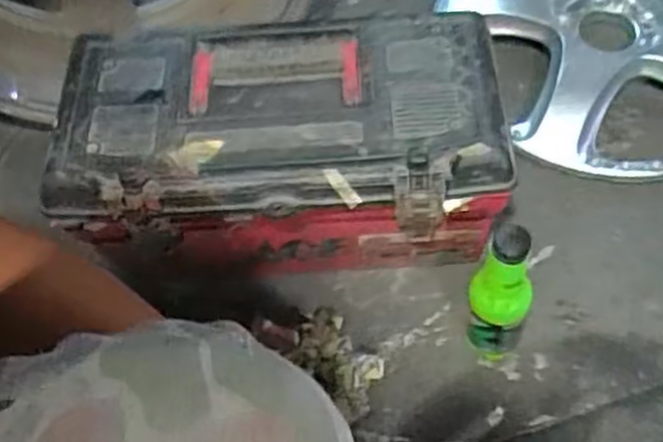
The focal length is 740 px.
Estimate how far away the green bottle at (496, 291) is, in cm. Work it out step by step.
Edge pixels: (523, 226), (480, 354)
Real size ≈ 12.1 cm
Apparent size = sqrt((523 - 480)^2 + (354 - 226)^2) = 135 px
Depth = focal length * real size / apparent size = 740 * 12.1 / 135 = 66.3 cm
